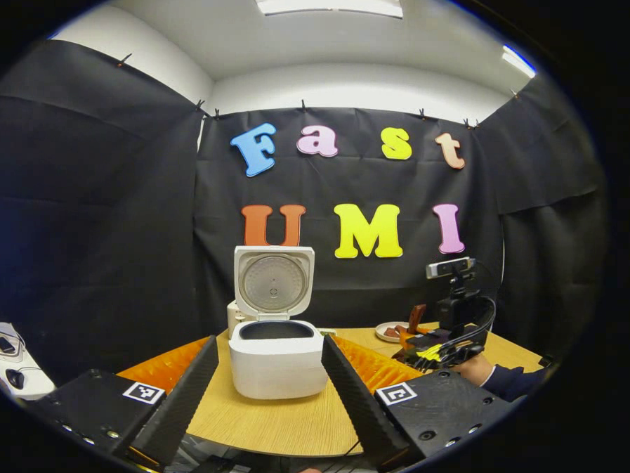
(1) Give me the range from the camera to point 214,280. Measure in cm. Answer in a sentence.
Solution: The distance from the camera to point 214,280 is 101.0 cm.
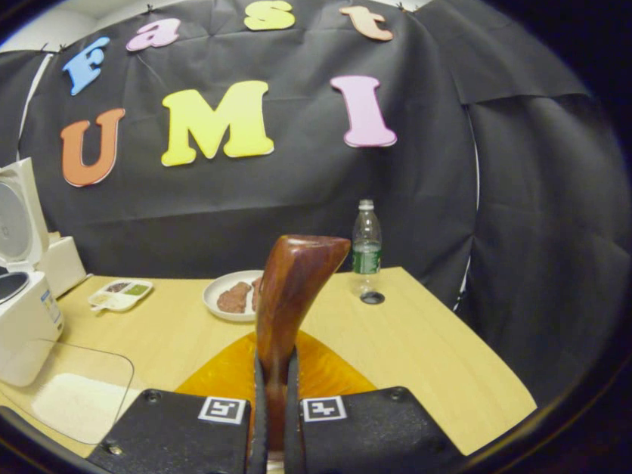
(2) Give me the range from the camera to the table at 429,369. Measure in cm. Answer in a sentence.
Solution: The distance from the camera to the table at 429,369 is 26.8 cm.
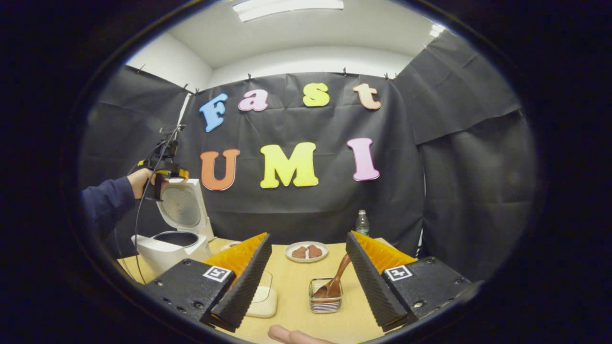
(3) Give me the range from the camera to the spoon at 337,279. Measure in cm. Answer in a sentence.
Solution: The distance from the camera to the spoon at 337,279 is 27.2 cm.
